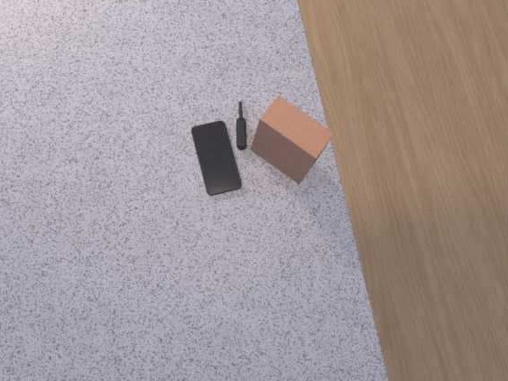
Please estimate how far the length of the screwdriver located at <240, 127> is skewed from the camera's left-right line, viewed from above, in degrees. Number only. 88
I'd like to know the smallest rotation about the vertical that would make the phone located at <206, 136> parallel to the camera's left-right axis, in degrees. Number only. 75
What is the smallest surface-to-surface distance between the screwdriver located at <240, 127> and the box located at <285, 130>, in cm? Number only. 0.8
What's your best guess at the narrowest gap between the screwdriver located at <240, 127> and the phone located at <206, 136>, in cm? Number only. 0.9
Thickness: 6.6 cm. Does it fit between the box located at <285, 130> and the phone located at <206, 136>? Nope
